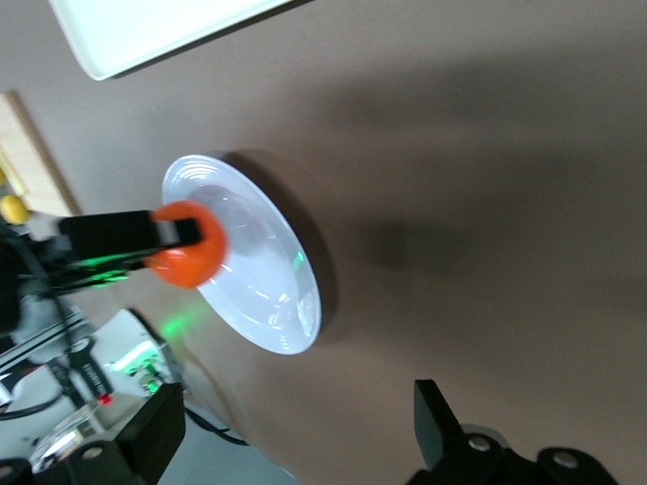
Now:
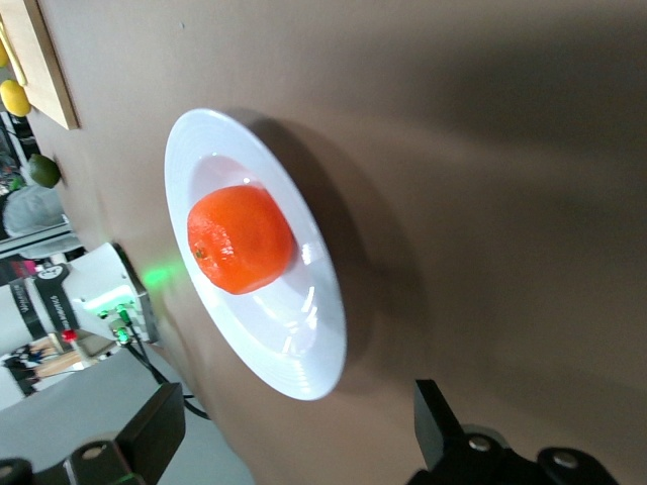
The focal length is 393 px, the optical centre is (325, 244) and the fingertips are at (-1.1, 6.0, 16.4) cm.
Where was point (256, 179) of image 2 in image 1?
[231, 192]
